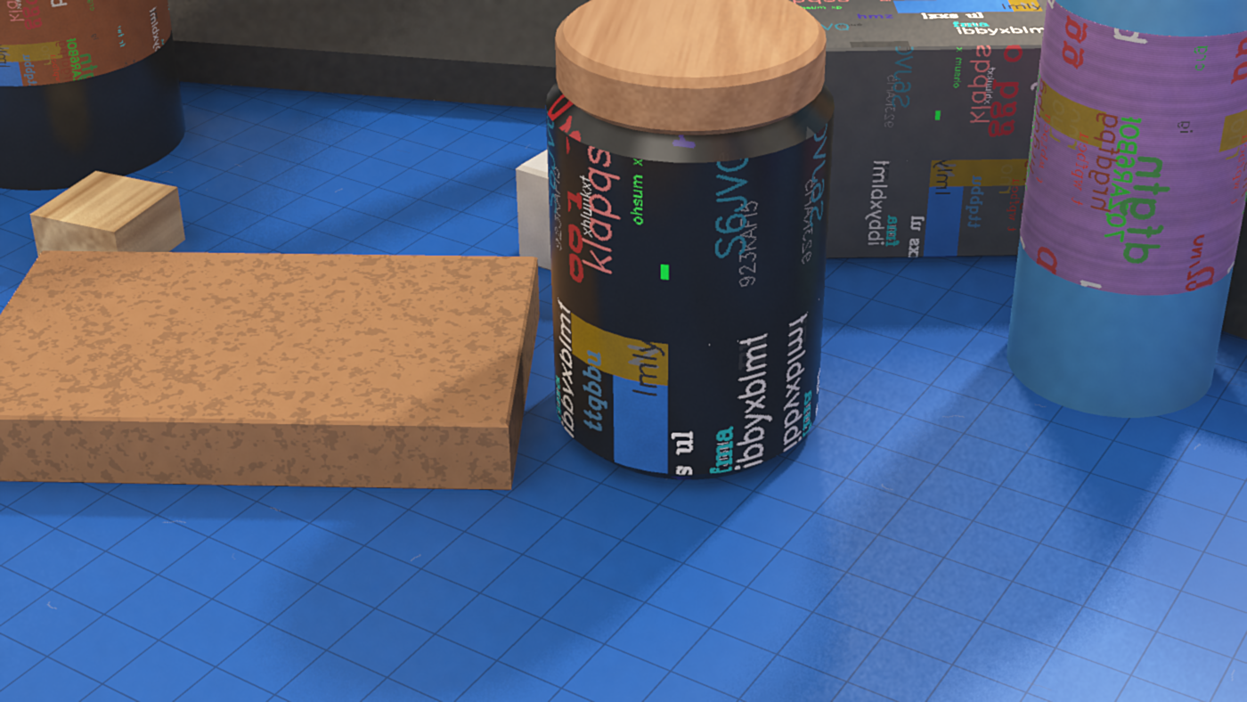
- how far away is the spot at pixel 701,383 from the block at 110,216
(A) 4.8in
(B) 8.9in
- B
- The box at 267,370 and the block at 110,216: which of them is farther from the lens?
(A) the box
(B) the block
- B
- If you measured straight from the box at 267,370 to the jar at 688,230 with a ruler, what would you get?
(A) 2.5in
(B) 5.2in
- B
